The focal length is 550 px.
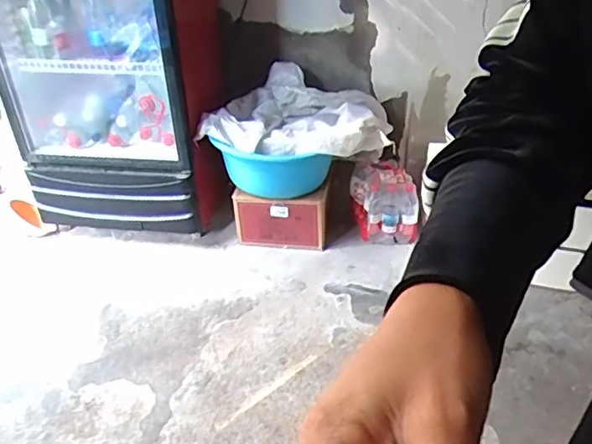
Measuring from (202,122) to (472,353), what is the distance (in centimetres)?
148.0

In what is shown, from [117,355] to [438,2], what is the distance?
130.5 centimetres

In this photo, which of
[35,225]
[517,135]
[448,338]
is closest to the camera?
[448,338]

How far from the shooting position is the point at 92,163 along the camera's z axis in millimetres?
1727

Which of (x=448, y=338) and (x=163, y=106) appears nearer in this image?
(x=448, y=338)

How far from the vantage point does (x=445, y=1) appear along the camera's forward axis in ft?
5.04

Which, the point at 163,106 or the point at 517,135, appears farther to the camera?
the point at 163,106

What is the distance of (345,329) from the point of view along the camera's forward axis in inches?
59.97

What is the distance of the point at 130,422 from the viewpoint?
130.7 centimetres

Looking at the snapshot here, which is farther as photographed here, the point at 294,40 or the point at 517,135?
the point at 294,40

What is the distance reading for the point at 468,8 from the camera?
157.9cm

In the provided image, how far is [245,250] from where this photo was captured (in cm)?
183.0

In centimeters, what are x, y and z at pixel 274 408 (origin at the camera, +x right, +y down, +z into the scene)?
(-5.1, 44.9, 132.3)

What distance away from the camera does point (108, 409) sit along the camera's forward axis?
4.387ft

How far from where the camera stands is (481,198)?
0.28 m

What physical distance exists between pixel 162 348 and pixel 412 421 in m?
1.41

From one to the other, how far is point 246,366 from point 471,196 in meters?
1.25

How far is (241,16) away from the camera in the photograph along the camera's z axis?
5.042ft

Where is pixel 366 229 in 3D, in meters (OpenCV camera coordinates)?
(0.228, 0.023, 1.788)

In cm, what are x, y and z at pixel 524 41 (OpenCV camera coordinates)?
(13.9, -11.0, 33.6)

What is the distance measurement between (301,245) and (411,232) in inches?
14.17

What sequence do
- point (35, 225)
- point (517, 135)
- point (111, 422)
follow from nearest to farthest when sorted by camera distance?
point (517, 135)
point (111, 422)
point (35, 225)

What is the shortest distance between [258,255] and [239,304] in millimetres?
224
